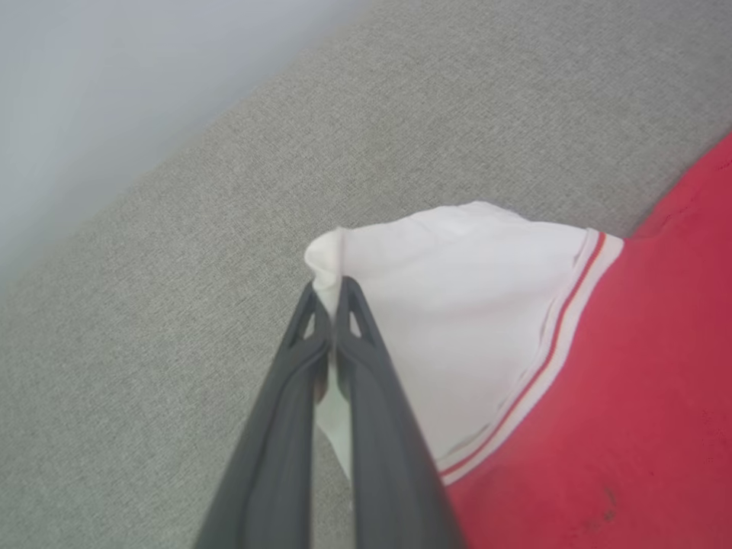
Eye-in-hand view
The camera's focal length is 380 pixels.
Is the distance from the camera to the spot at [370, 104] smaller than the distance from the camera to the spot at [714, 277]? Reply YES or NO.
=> NO
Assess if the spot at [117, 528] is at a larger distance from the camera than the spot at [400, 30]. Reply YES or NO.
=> NO
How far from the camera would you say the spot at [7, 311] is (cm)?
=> around 24.6 cm
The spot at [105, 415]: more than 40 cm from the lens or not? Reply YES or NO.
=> NO
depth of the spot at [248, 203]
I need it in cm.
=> around 24.2 cm
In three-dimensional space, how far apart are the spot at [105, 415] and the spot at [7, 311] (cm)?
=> around 12.8 cm
